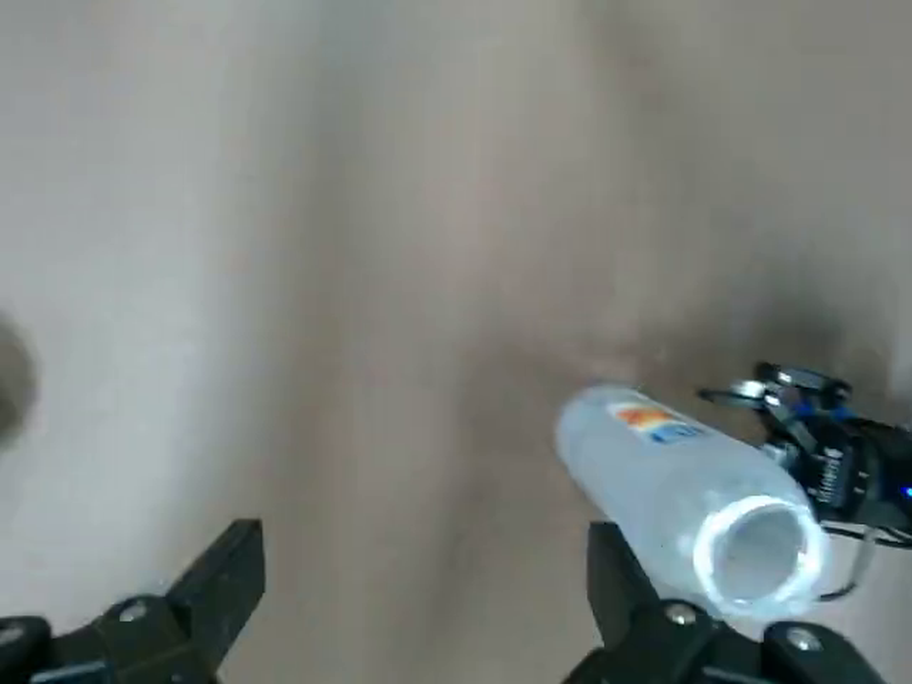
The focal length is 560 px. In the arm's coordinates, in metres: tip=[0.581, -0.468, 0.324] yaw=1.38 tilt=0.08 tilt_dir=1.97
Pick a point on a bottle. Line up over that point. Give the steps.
Bottle: pixel (717, 523)
Where the gripper would land: (430, 377)
Gap right in the picture ≈ 0.141 m
Gap up in the picture ≈ -0.044 m
Picture right, in the arm's axes = (cos(yaw), sin(yaw)) = (cos(1.38), sin(1.38)) = (0.190, 0.982)
Picture up, in the arm's axes = (-sin(yaw), cos(yaw)) = (-0.982, 0.190)
Move = gap right · picture right + gap up · picture up = 0.141 · (0.190, 0.982) + (-0.044) · (-0.982, 0.190) = (0.070, 0.130) m
Target = tip + move = (0.581, -0.468) + (0.070, 0.130) = (0.651, -0.338) m
Length of the move = √(0.070² + 0.130²) = 0.148 m
Lined up to begin with (within 0.02 m)? 0.148 ≥ 0.02, so no
